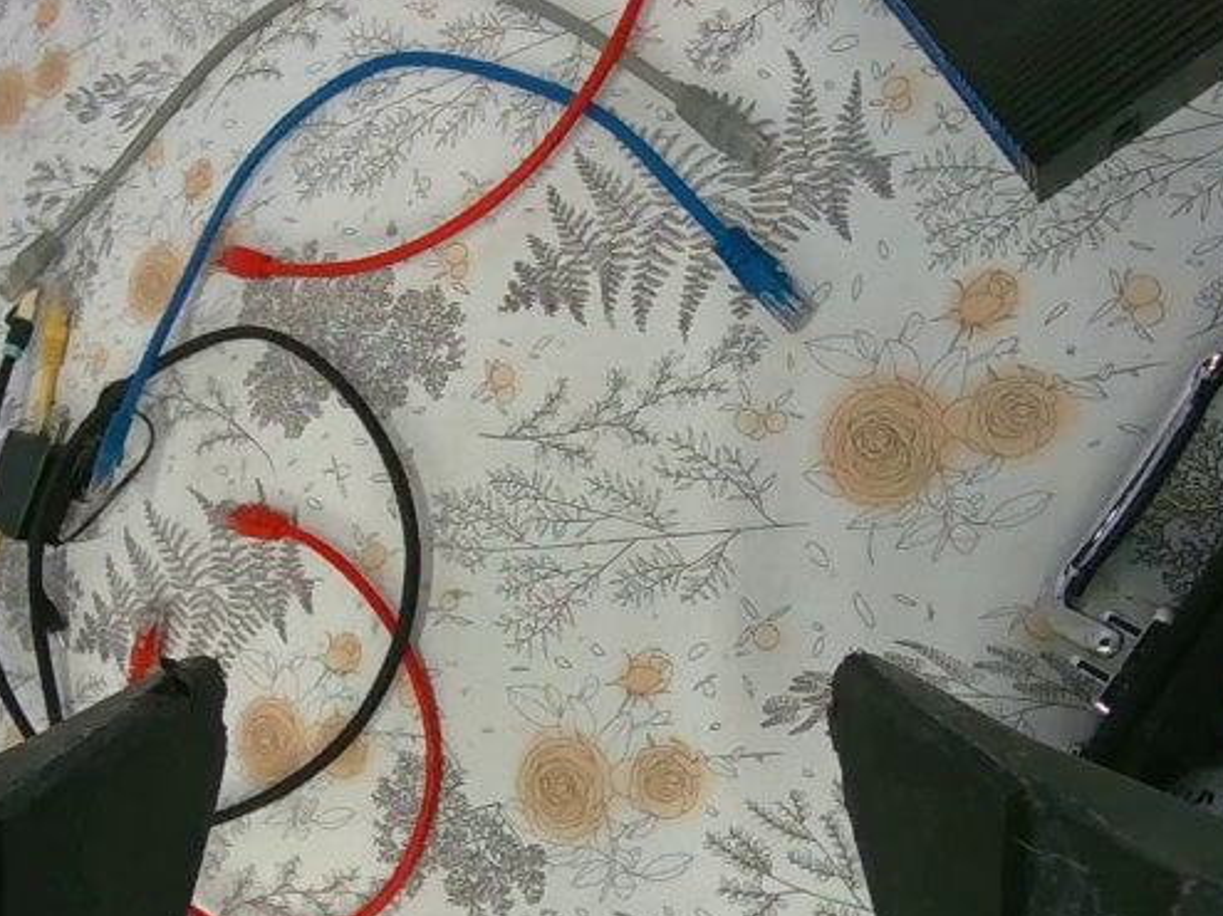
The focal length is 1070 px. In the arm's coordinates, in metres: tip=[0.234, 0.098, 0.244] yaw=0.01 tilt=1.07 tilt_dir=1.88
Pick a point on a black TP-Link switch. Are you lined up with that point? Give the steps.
Black TP-Link switch: at (1080, 33)
Spot straight below the gripper: (879, 670)
Error right in the picture ≈ 0.074 m
Error up in the picture ≈ 0.190 m
Picture right, in the arm's axes = (cos(yaw), sin(yaw)) = (cos(0.01), sin(0.01)) = (1.000, 0.010)
Picture up, in the arm's axes = (-sin(yaw), cos(yaw)) = (-0.010, 1.000)
Move = error right × picture right + error up × picture up = 0.074 × (1.000, 0.010) + 0.190 × (-0.010, 1.000) = (0.072, 0.191) m
Goal = tip + move = (0.234, 0.098) + (0.072, 0.191) = (0.306, 0.289) m
Length of the move = √(0.072² + 0.191²) = 0.204 m
Lined up (within 0.02 m)? 0.204 ≥ 0.02, so no
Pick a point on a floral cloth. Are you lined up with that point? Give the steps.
Floral cloth: at (736, 498)
Spot straight below the gripper: (879, 670)
Error right in the picture ≈ -0.047 m
Error up in the picture ≈ 0.062 m
Picture right, in the arm's axes = (cos(yaw), sin(yaw)) = (cos(0.01), sin(0.01)) = (1.000, 0.010)
Picture up, in the arm's axes = (-sin(yaw), cos(yaw)) = (-0.010, 1.000)
Move = error right × picture right + error up × picture up = -0.047 × (1.000, 0.010) + 0.062 × (-0.010, 1.000) = (-0.048, 0.062) m
Goal = tip + move = (0.234, 0.098) + (-0.048, 0.062) = (0.186, 0.160) m
Length of the move = √((-0.048)² + 0.062²) = 0.078 m
Lined up (within 0.02 m)? 0.078 ≥ 0.02, so no
